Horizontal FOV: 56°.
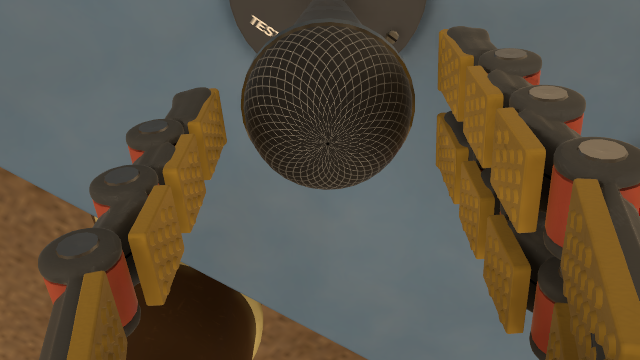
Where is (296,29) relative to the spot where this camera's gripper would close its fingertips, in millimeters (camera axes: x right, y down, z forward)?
(-10, -30, 4)

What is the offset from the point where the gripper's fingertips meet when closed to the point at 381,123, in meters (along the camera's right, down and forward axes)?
(0.014, -0.003, -0.002)

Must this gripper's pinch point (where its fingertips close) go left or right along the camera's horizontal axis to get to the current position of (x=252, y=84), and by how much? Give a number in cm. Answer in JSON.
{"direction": "left", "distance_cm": 2.2}

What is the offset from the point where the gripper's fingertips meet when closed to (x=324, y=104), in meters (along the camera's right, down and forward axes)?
(-0.002, -0.007, -0.008)

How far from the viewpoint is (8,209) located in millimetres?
1367

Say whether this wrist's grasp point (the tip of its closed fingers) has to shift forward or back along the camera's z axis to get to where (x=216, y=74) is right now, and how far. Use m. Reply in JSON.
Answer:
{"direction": "forward", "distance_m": 0.192}

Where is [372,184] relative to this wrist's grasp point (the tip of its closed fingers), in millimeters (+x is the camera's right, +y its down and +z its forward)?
(32, 16, 229)

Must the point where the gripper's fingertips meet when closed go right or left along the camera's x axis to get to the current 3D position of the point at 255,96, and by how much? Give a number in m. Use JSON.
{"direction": "left", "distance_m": 0.021}

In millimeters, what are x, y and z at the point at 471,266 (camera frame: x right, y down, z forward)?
(109, 62, 430)

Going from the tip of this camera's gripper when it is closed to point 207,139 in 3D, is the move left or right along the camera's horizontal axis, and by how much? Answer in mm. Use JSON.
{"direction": "left", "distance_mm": 34}

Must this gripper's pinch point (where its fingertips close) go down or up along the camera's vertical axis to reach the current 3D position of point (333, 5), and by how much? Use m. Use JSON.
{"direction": "up", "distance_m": 0.055}

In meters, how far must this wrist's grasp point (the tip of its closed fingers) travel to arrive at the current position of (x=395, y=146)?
0.021

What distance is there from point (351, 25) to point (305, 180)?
0.047 metres

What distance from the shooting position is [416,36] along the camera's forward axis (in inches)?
13.68

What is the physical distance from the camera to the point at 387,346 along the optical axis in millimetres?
471

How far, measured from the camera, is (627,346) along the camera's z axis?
0.065 metres

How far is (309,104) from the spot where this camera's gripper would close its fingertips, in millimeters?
12

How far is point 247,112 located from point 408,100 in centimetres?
4.7

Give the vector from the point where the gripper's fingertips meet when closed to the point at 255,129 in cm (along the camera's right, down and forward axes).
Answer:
(-2.1, -0.2, 0.5)

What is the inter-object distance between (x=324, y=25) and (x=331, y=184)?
4.6 centimetres
